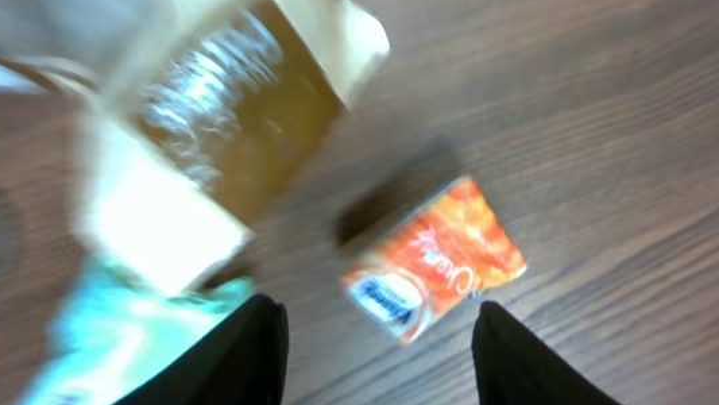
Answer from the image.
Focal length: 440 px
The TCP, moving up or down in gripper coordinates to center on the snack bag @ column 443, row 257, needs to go 48mm down.
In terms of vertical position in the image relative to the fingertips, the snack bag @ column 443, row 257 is further up.
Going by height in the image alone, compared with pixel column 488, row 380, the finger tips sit higher.
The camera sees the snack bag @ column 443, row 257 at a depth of 193mm.
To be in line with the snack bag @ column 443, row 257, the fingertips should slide 30mm to the right.
